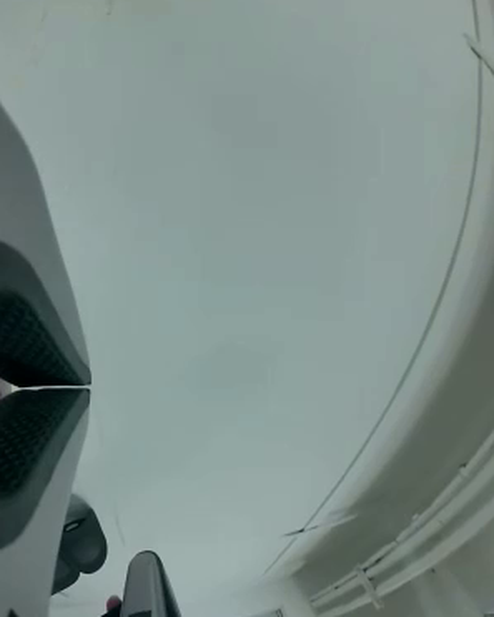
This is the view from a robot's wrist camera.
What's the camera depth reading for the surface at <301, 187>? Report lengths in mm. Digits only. 549
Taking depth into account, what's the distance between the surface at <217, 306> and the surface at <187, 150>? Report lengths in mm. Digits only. 312
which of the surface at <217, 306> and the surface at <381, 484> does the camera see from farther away surface at <381, 484>
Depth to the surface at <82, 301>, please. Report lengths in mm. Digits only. 437
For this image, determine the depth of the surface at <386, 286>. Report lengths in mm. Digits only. 737
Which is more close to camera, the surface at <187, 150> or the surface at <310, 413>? surface at <187, 150>
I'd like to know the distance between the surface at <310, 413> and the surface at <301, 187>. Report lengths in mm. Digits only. 660
